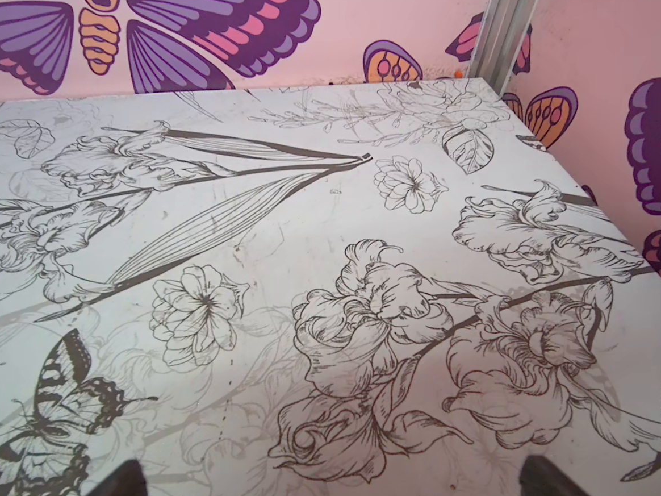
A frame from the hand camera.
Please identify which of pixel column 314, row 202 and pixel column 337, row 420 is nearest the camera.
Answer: pixel column 337, row 420
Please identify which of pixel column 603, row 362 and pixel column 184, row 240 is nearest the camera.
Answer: pixel column 603, row 362
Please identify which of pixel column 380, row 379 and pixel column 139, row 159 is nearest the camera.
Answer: pixel column 380, row 379
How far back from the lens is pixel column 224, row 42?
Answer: 0.390 m
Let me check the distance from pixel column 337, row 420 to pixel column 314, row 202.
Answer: 0.148 m
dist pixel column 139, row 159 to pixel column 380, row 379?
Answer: 0.242 m
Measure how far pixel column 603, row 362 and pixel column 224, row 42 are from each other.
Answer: 0.400 m
